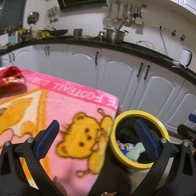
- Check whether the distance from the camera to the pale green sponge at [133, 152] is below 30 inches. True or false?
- True
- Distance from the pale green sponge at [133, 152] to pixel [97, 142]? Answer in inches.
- Around 10.9 inches
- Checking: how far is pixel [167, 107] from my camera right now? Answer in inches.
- Around 27.5 inches
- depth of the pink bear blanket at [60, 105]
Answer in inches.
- Around 12.2 inches
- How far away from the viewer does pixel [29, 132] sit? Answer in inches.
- Around 7.9 inches
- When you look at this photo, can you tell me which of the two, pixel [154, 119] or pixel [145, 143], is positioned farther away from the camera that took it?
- Pixel [154, 119]
